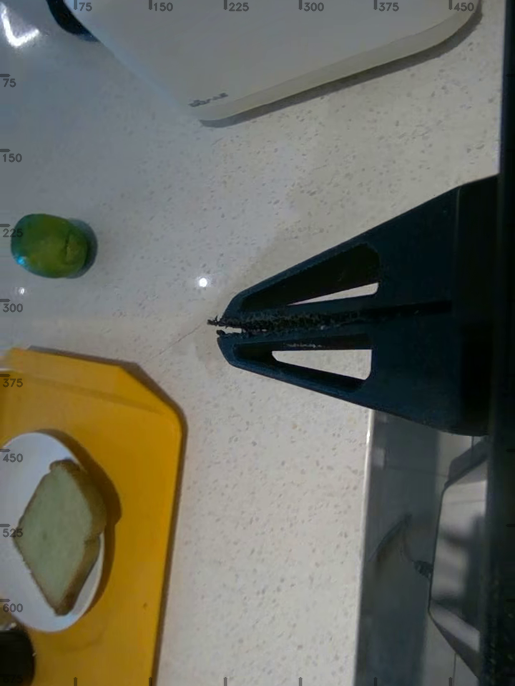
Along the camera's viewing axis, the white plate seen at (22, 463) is 49.3 centimetres out.
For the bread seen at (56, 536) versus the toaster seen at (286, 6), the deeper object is the bread.
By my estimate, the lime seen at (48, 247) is 44.7 centimetres from the camera.
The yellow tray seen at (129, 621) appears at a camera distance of 41.7 centimetres.
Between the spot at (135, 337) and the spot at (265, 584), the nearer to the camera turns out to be the spot at (265, 584).
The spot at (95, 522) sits 40.5 centimetres from the camera.
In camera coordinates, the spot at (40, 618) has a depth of 45.9 centimetres.
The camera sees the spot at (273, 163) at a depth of 38.6 centimetres.
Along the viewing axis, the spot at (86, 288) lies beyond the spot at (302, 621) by 15.1 centimetres.
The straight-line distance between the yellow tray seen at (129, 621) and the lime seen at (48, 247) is 36.3 centimetres.
